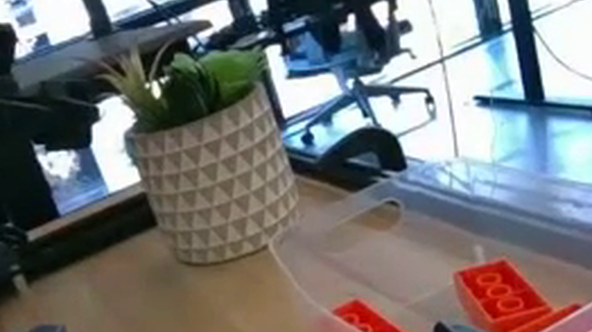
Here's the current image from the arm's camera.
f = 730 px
Q: what depth is pixel (227, 55) at
Report lengths in cm. Return JSON.
A: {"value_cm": 66.1}
Q: please estimate depth for pixel (534, 62)
Report lengths in cm. Return JSON.
A: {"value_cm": 348.1}
Q: Depth estimate for pixel (215, 105), please. Report lengths in cm. Return JSON.
A: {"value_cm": 63.8}
Q: With pixel (392, 317) as zero, what's the depth of pixel (25, 315), in cm? Return JSON.
A: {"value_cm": 18.2}
